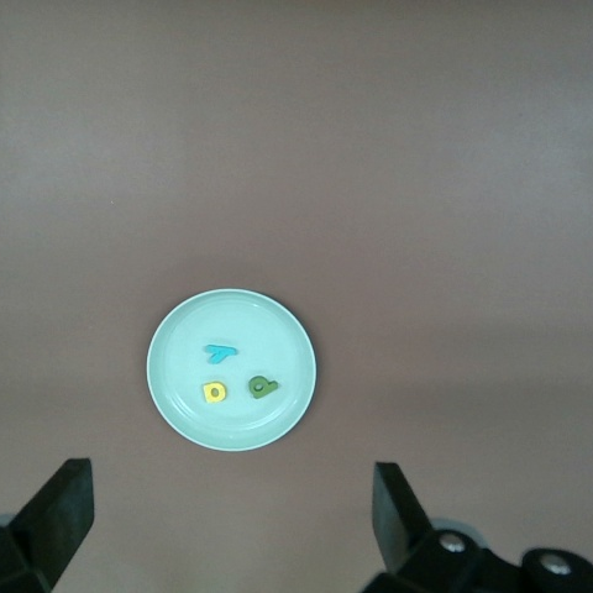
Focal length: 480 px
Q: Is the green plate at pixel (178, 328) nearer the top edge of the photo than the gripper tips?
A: yes
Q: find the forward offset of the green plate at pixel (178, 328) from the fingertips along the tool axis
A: approximately 40.6 cm
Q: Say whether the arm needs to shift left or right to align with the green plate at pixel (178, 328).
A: left
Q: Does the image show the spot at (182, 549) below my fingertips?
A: yes
